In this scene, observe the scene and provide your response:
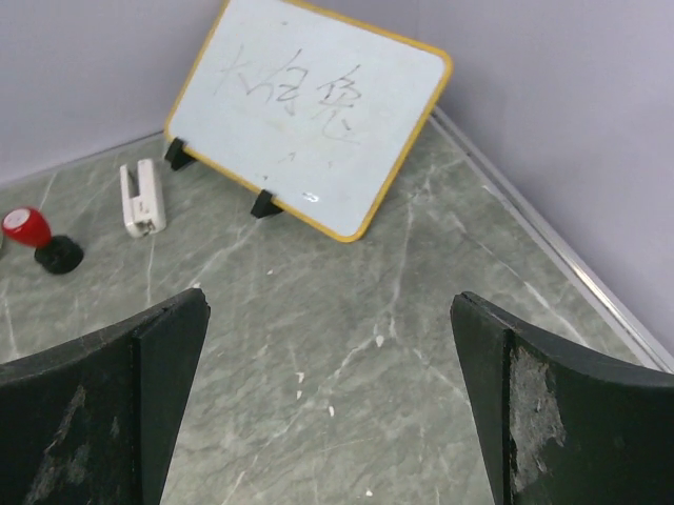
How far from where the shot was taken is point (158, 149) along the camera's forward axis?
547 mm

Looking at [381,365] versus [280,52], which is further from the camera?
[280,52]

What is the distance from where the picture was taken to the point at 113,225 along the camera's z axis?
47.7cm

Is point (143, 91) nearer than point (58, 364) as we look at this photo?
No

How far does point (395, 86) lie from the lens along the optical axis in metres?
0.412

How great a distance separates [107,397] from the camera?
0.087m

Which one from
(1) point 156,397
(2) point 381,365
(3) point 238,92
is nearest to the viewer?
(1) point 156,397

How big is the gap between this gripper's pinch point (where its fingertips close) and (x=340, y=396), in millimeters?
232

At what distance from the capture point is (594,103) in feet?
1.220

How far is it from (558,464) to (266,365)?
32.3 cm

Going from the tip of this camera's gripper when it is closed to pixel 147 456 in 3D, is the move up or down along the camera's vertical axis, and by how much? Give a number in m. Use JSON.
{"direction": "down", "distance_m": 0.036}

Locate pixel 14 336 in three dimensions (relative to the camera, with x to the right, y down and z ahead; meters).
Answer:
(-0.327, 0.086, 0.405)

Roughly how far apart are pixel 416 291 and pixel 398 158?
132 mm

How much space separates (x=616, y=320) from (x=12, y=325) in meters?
0.592

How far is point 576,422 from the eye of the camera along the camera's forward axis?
2.75 inches

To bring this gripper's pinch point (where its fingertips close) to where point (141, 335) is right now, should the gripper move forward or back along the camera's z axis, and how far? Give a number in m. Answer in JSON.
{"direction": "back", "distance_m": 0.046}

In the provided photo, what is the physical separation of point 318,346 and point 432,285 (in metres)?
0.126

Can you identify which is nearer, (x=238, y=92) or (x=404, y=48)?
(x=404, y=48)

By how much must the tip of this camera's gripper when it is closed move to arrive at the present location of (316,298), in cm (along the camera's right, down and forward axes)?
(-2.5, 3.1, 25.8)

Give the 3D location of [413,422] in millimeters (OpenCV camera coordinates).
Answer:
(56, 142, 338)

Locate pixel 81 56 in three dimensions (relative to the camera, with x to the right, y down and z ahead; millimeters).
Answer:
(-308, -226, 479)

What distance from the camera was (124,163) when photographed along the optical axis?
0.535m

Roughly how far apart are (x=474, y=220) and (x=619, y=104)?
16.5 cm

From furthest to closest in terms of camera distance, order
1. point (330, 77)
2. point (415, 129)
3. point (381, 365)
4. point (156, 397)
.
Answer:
point (330, 77)
point (415, 129)
point (381, 365)
point (156, 397)

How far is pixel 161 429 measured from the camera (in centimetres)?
11.2

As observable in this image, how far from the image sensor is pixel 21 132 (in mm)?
517

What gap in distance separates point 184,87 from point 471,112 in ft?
1.213
